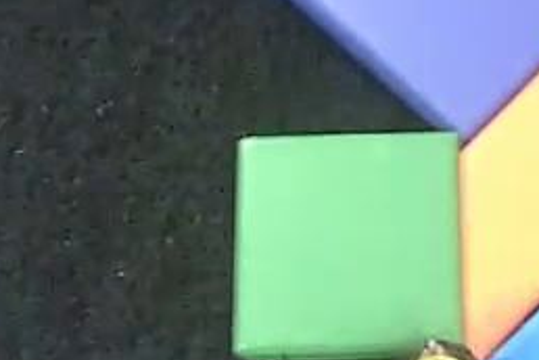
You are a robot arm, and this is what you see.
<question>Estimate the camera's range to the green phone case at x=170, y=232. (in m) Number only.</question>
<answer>Not visible.</answer>
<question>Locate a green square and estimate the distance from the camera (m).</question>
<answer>x=343, y=243, 0.146 metres</answer>
